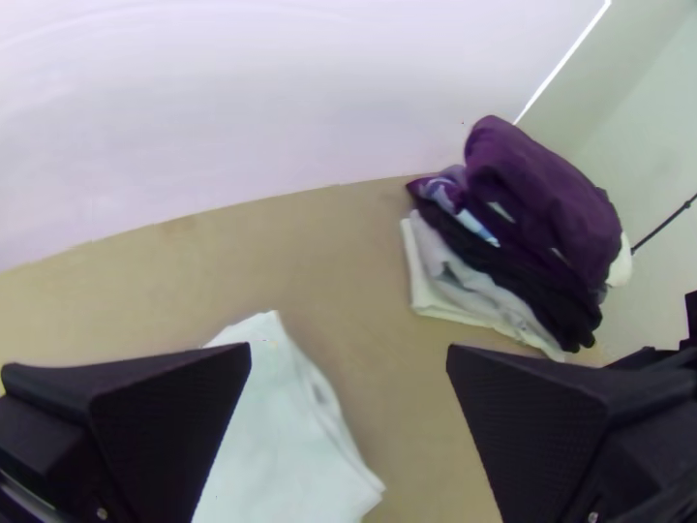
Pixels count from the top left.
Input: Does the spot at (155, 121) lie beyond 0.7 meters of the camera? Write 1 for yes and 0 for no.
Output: 0
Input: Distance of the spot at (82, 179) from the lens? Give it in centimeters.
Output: 34 centimeters.
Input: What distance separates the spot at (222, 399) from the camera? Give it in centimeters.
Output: 8 centimeters.
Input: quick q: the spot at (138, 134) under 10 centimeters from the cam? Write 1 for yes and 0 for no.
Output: 0
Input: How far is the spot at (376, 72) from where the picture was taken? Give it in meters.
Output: 0.48 meters.
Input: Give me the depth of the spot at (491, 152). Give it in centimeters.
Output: 34 centimeters.
